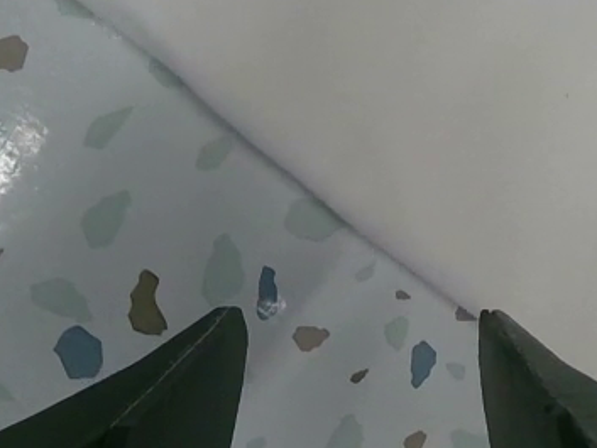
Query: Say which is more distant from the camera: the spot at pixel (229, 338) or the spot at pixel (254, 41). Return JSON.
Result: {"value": "spot at pixel (254, 41)"}
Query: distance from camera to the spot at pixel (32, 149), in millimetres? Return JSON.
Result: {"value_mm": 181}
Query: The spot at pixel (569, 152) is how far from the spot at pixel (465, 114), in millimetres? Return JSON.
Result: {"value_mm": 41}
